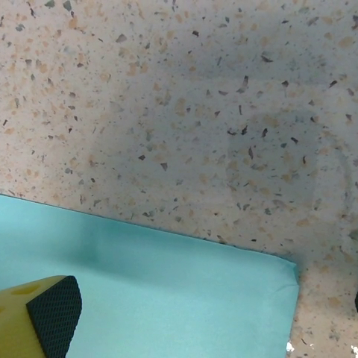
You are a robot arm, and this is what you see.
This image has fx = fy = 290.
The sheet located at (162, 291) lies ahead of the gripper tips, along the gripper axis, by 0.009 m.
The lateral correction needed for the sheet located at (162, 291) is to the left.
